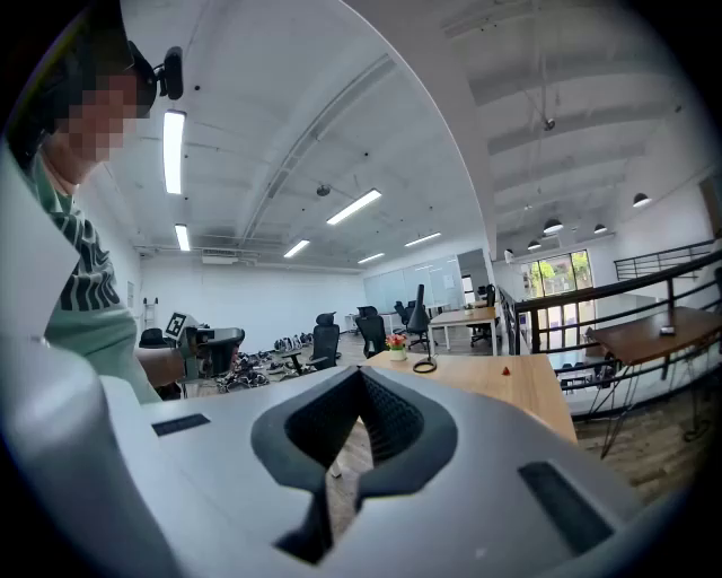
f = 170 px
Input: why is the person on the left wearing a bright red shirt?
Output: the shirt isn't red, it's light green with a dark wavy print.
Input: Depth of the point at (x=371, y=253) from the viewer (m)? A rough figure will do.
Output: That's 7.5m.
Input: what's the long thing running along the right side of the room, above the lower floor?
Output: it's a dark railing with horizontal bars.
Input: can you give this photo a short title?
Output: gripper's view of a bright open office
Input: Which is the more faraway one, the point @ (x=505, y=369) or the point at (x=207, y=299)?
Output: I think the point at (x=207, y=299).
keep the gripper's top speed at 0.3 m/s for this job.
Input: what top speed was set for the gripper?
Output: the top speed was set to 0.3 m/s.
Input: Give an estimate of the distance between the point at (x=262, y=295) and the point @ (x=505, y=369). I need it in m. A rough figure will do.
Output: Looks like 5.9m.
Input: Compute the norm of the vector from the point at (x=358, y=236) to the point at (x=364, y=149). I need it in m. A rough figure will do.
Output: I'd say 3.8m.
